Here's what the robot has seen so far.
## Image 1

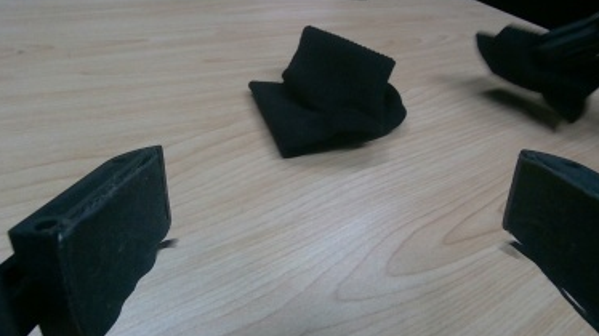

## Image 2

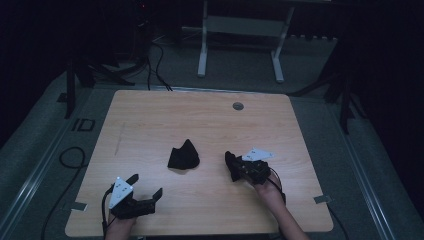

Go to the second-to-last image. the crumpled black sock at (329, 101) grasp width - 9.7cm.
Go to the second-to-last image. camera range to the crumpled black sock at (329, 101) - 23.6cm.
